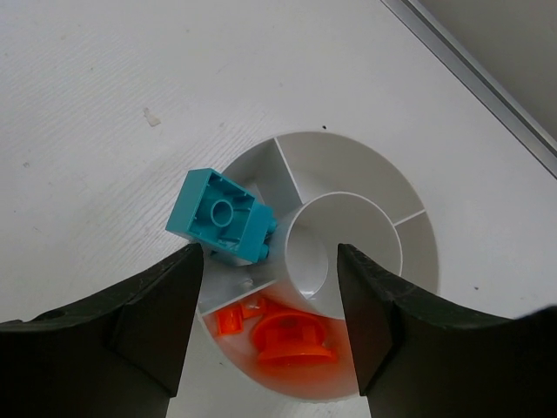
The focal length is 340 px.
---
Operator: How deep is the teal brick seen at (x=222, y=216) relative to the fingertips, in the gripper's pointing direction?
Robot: 0.021 metres
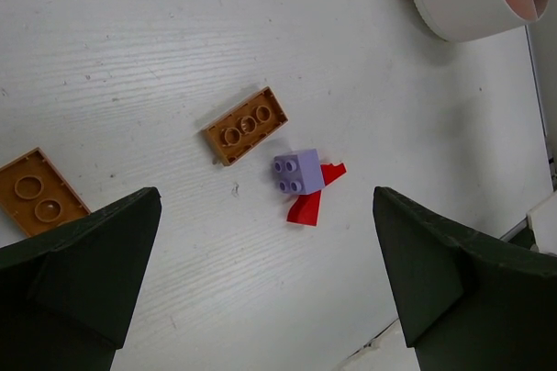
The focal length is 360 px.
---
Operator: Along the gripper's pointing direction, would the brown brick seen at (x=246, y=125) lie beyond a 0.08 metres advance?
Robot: yep
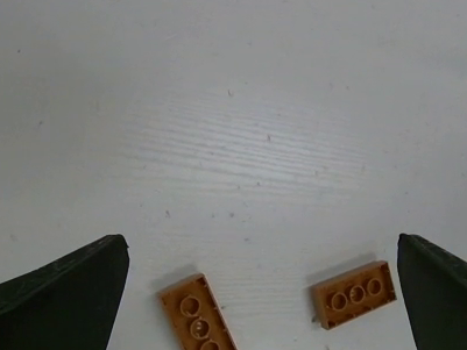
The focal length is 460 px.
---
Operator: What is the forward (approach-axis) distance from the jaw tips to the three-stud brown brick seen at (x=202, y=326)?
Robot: 0.039 metres
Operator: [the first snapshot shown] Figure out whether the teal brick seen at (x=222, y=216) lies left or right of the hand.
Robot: left
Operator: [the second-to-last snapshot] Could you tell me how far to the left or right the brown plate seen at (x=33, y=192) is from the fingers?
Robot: left: 0.128 metres
